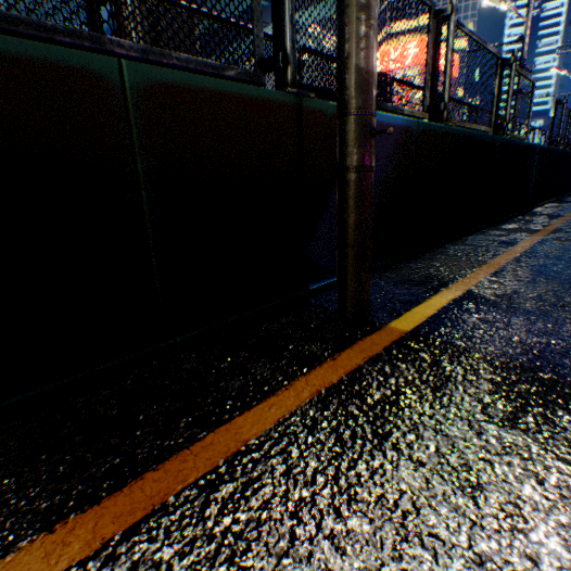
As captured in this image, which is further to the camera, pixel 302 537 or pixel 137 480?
pixel 137 480

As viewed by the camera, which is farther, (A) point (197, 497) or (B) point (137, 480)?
(B) point (137, 480)

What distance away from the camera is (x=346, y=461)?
1083 millimetres

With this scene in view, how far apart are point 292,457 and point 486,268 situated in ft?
9.00

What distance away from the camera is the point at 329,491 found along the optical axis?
99 cm

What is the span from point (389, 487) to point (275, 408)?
0.51m

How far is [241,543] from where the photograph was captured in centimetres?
87

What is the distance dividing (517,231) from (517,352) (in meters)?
3.98

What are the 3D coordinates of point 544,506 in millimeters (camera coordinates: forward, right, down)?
(893, 689, 586)

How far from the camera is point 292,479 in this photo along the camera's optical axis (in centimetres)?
104

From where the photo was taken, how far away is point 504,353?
164 centimetres

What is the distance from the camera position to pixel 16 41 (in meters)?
1.30

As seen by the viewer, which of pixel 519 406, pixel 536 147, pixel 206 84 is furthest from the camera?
pixel 536 147

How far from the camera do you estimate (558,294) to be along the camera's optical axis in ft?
7.70

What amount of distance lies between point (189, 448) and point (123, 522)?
0.27m

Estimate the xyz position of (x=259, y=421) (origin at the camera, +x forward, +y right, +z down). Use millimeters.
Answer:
(1288, -88, 497)

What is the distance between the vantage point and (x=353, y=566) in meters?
0.80

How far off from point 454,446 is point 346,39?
183cm

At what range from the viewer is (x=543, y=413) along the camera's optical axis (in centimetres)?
123

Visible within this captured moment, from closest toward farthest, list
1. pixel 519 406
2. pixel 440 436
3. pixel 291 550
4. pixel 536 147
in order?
pixel 291 550, pixel 440 436, pixel 519 406, pixel 536 147

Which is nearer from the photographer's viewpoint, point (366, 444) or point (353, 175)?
point (366, 444)

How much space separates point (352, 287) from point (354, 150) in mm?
755

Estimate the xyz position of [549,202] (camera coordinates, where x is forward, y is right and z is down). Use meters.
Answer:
(8.44, 6.79, -2.12)
